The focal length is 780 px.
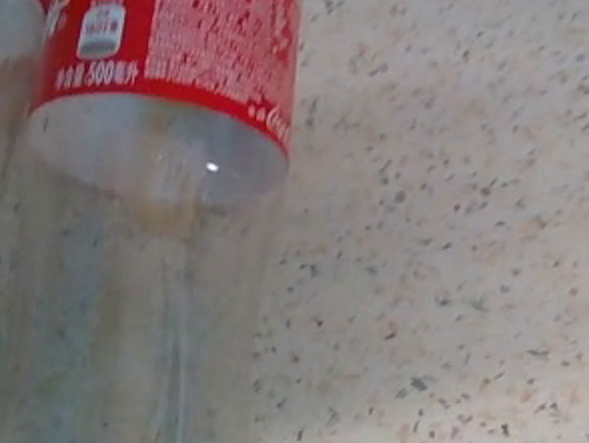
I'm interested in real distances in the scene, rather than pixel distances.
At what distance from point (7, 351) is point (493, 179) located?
0.150 metres

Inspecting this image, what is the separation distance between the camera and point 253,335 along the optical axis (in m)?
0.220

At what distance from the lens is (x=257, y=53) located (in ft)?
0.616

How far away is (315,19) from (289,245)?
0.078m

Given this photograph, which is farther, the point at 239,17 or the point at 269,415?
the point at 269,415

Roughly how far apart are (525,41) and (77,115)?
16.2 cm

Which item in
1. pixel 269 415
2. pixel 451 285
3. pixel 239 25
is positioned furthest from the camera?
pixel 451 285

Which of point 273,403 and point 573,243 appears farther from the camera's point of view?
point 573,243

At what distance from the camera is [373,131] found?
0.813ft

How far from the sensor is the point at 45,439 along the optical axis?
0.204m

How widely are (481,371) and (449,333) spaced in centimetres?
1.5

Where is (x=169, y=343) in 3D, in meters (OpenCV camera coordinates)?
(-0.033, 0.033, 0.217)

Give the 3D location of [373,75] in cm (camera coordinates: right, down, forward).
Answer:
(2.6, -4.7, 25.5)

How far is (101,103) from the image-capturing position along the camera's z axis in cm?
17.5

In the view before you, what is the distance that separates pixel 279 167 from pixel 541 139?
0.107 m

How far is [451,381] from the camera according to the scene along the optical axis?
0.733 feet

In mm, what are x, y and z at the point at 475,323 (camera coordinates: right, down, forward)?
(55, 31, 231)

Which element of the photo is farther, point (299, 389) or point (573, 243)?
point (573, 243)

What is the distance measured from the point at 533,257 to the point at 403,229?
0.044 m

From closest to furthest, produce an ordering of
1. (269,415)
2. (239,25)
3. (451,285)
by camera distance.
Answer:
(239,25)
(269,415)
(451,285)

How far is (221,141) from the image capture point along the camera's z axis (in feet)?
0.589

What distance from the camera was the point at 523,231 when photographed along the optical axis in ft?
0.799

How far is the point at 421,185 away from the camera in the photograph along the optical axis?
244mm
